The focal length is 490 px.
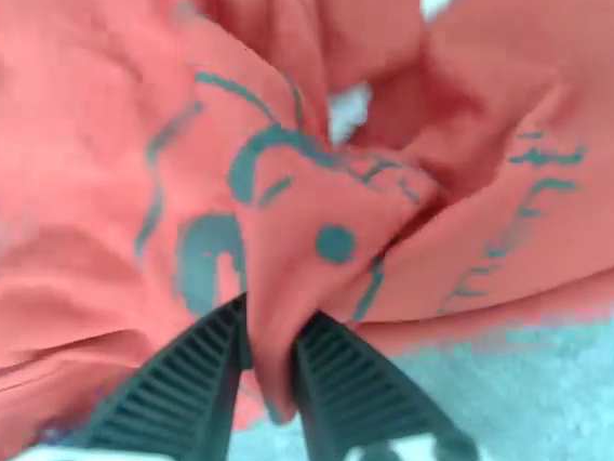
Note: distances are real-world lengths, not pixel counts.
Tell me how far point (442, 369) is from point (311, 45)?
0.135m

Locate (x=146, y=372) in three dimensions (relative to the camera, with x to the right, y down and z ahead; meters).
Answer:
(-0.032, 0.028, 0.096)

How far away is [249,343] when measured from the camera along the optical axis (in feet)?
0.387

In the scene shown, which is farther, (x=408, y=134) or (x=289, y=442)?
(x=289, y=442)

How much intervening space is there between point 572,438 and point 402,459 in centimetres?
17.8

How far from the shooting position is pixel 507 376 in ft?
0.673

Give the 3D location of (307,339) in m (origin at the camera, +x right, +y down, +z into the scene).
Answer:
(0.000, 0.025, 0.112)

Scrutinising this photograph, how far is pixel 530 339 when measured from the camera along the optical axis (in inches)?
7.86

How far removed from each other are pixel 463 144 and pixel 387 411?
0.103 m

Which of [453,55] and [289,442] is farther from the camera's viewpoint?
[289,442]

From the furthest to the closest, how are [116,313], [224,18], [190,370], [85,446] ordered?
[116,313], [224,18], [190,370], [85,446]

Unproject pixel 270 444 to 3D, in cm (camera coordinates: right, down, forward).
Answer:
(-1.6, 9.2, 21.2)

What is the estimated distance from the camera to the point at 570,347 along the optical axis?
0.662 feet

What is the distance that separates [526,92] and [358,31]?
5.8cm

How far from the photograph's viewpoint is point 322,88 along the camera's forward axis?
0.160 metres

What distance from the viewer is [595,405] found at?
0.686 ft

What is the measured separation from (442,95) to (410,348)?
9.4 cm

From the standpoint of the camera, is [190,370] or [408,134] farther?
[408,134]

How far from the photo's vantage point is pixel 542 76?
15.8 centimetres

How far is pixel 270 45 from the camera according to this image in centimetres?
15.9

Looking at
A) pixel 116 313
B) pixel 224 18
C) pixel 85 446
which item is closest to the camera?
pixel 85 446

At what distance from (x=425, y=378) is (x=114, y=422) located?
0.473 ft

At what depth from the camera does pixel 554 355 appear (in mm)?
203
